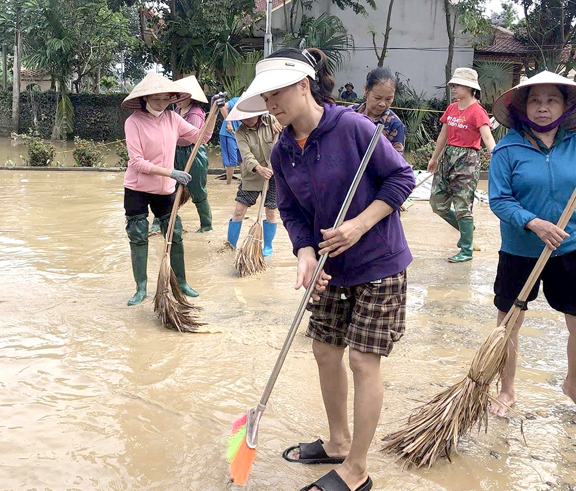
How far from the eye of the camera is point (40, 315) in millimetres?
4344

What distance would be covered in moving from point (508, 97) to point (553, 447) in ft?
5.36

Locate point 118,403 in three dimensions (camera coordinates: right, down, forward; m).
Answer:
(-0.87, 0.81, 3.10)

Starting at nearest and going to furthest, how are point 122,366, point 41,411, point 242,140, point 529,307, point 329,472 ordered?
point 329,472 < point 41,411 < point 122,366 < point 529,307 < point 242,140

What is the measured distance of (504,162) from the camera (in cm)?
282

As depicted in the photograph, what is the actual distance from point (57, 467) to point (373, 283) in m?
1.54

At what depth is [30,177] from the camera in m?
11.4

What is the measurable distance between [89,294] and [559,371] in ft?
11.4

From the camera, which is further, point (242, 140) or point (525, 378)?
point (242, 140)

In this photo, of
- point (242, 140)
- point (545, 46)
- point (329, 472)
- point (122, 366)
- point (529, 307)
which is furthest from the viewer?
point (545, 46)

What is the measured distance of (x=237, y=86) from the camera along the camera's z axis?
55.1 ft

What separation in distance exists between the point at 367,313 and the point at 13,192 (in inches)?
339

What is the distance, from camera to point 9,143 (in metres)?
22.3

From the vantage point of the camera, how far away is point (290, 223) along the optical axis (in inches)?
99.9

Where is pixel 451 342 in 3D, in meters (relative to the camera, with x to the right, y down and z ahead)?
(1.08, 0.64, 3.97)

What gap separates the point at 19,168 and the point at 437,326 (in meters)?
10.6

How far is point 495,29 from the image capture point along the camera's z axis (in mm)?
22812

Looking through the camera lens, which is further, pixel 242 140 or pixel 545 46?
pixel 545 46

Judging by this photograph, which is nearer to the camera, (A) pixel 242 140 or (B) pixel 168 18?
(A) pixel 242 140

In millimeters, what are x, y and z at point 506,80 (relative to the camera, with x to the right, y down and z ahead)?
(7217, -5444, 19953)

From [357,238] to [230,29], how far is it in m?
19.7

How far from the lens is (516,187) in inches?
110

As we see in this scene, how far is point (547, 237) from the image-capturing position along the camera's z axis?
2553 millimetres
